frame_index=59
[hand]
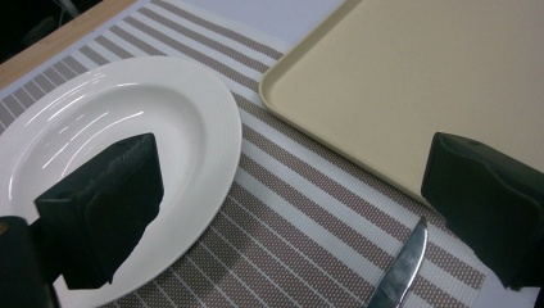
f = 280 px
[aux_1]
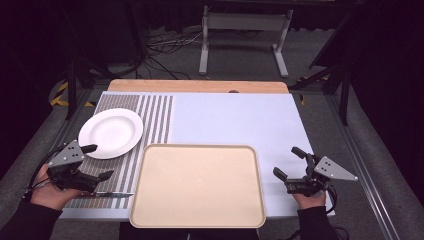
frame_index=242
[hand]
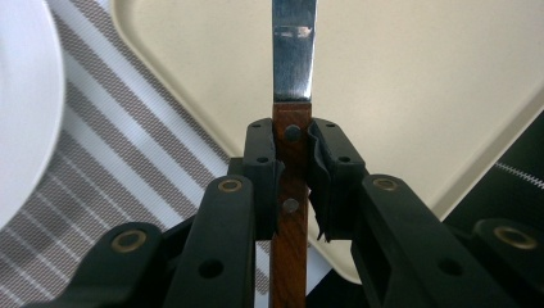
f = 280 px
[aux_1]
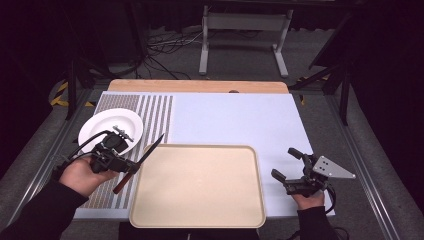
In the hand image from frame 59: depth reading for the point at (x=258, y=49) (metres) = 0.299
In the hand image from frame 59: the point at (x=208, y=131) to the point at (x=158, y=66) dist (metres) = 0.093
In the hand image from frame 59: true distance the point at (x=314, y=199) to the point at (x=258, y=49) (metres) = 0.181
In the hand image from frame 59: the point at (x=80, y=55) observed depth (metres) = 0.334
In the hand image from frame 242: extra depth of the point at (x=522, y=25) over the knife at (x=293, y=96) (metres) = 0.138
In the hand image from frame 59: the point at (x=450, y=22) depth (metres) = 0.280
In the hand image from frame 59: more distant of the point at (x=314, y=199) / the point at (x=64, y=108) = point at (x=64, y=108)
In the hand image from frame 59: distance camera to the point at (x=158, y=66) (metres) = 0.254
